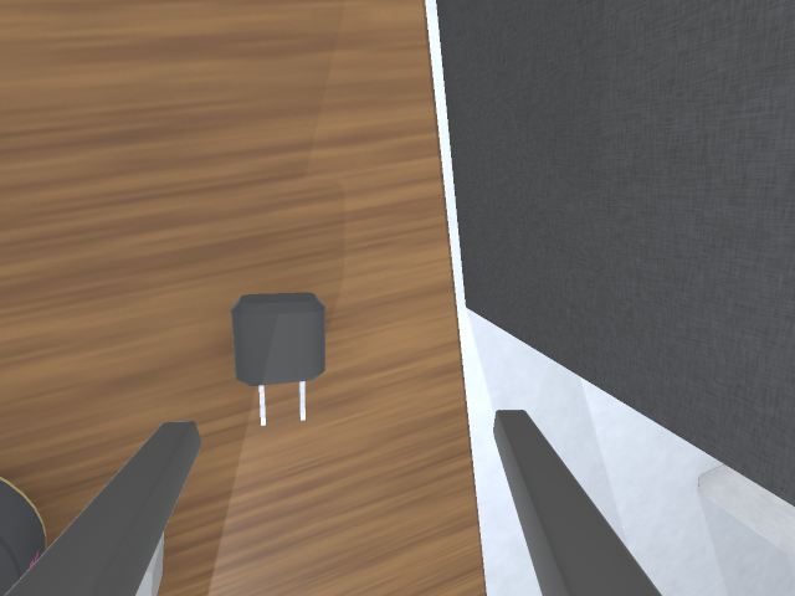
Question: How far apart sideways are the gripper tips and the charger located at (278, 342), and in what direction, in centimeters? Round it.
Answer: left by 2 cm

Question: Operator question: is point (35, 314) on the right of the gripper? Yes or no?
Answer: no

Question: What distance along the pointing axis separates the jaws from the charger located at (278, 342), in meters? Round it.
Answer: roughly 0.02 m

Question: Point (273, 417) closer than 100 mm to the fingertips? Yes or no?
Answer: yes

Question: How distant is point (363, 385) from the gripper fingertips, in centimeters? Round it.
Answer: roughly 4 cm

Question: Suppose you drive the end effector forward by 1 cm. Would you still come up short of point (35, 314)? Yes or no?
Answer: yes

